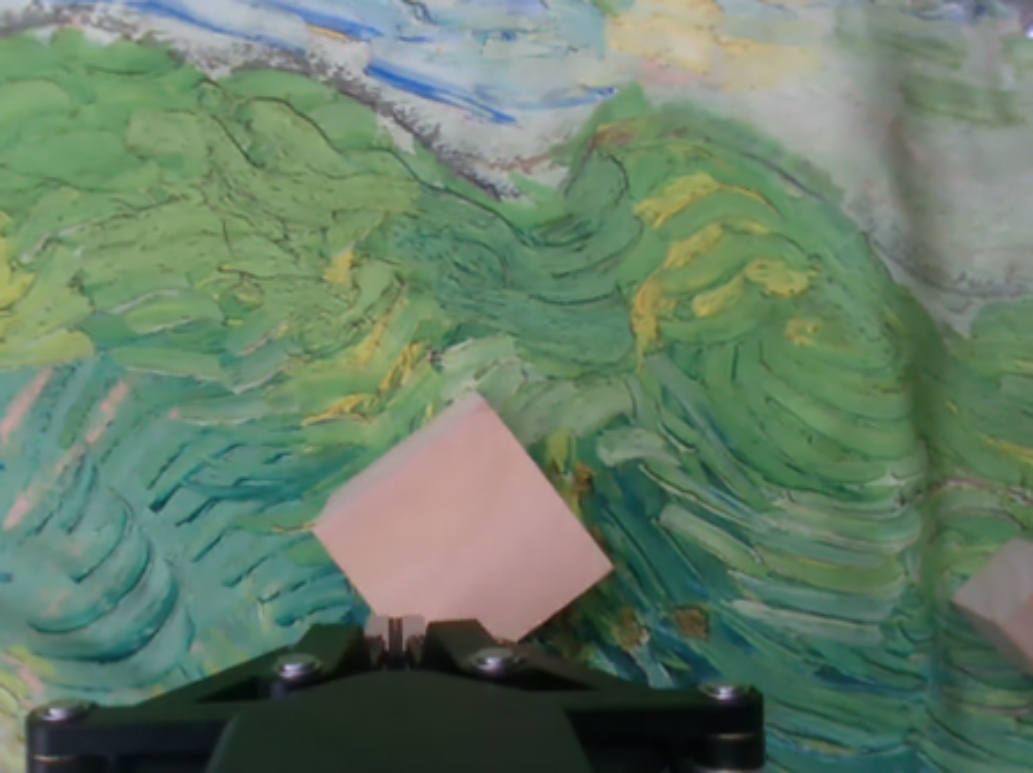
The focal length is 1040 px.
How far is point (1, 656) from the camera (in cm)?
34.4
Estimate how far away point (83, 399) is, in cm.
34.2
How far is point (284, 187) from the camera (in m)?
0.341
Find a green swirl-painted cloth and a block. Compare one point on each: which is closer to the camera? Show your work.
Green swirl-painted cloth: pixel (139, 208), depth ~ 34.1 cm
Block: pixel (449, 532), depth ~ 28.6 cm
Comparison: 28.6 < 34.1
Closer to the camera: block
